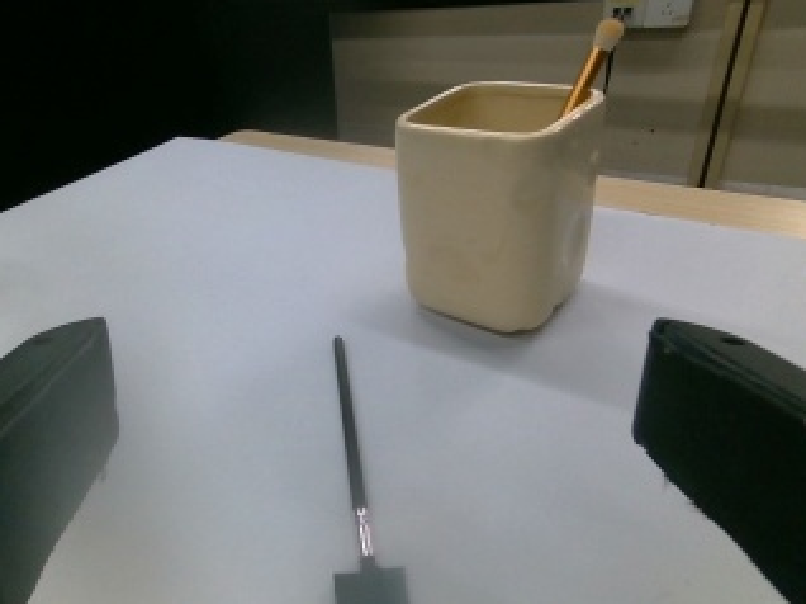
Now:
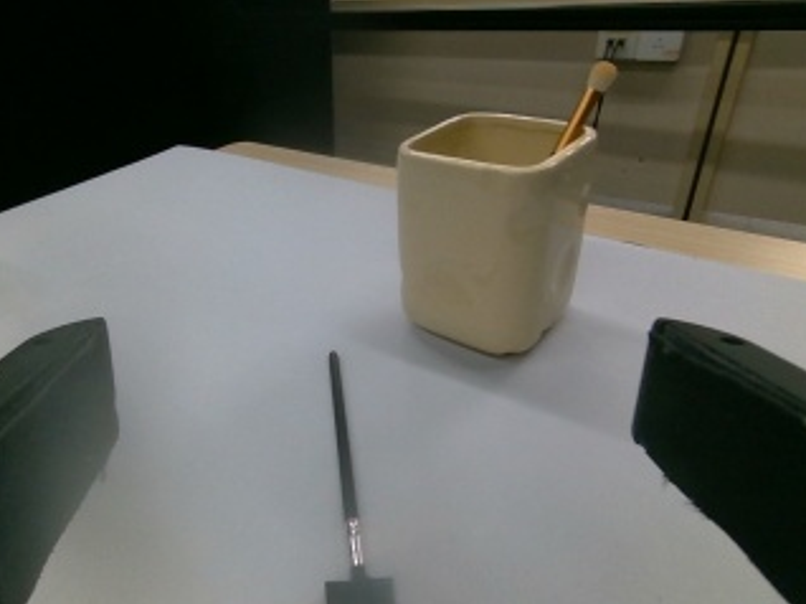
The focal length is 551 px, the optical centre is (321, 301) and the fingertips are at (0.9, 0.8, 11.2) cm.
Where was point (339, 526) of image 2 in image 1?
[346, 516]
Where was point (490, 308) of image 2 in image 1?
[498, 285]
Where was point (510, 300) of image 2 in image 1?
[519, 275]
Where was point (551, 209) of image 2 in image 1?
[558, 179]
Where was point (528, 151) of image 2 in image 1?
[532, 117]
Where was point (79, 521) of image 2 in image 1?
[80, 520]
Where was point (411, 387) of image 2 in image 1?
[419, 369]
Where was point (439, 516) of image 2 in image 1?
[451, 502]
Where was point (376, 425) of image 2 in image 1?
[383, 410]
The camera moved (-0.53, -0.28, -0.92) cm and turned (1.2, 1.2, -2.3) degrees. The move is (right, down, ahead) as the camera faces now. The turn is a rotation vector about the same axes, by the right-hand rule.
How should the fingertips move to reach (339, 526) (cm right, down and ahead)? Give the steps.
In image 1: (346, 516)
Lens distortion: small
Corrected for the turn = (346, 516) rotated by (-1.2, -1.2, 2.3) degrees = (326, 530)
Parallax in x = 326 - 339 = -13 px
Pixels from centre = 326 - 321 = 5 px
Depth = (focal length · move right - pixels from centre · move ahead) / parallax = (551 · (-0.53) - 5 · (-0.92)) / (-13) = (-292.03 - (-4.6)) / (-13) = -287.43 / (-13) = 22.1 cm
Right of the camera = (x - centre x) · depth / focal length = (339 - 321) · 22.1 / 551 = 0.7 cm
Down from the camera = (y - centre y) · depth / focal length = (526 - 301) · 22.1 / 551 = 9.0 cm
From the fingertips = (right, down, depth) - fingertips = (0.7, 9.0, 22.1) - (0.9, 0.8, 11.2) = (-0.2, 8.2, 10.9) cm
Is that point where the fingertips would close? no
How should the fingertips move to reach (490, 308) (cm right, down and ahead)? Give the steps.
In image 1: (498, 285)
Lens distortion: small
Corrected for the turn = (498, 285) rotated by (-1.2, -1.2, 2.3) degrees = (486, 303)
Parallax in y = 303 - 308 = -5 px, too small to triangulate
Depth by eye ≈ 28.0 cm
Right of the camera = (x - centre x) · depth / focal length = (490 - 321) · 28.0 / 551 = 8.6 cm
Down from the camera = (y - centre y) · depth / focal length = (308 - 301) · 28.0 / 551 = 0.4 cm
From the fingertips = (right, down, depth) - fingertips = (8.6, 0.4, 28.0) - (0.9, 0.8, 11.2) = (7.7, -0.4, 16.8) cm
Is that point where the fingertips would close? no
